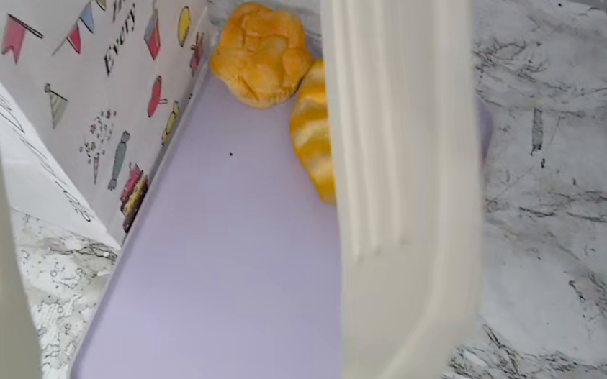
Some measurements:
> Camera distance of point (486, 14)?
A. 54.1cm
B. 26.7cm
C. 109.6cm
A
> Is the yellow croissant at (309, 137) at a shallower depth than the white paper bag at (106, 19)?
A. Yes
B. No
B
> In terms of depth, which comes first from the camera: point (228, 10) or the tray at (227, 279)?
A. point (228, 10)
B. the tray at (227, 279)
B
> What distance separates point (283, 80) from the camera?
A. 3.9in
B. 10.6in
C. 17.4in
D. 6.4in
C
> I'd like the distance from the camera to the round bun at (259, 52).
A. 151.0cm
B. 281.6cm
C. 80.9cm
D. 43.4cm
D
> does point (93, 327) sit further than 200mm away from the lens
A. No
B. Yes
B
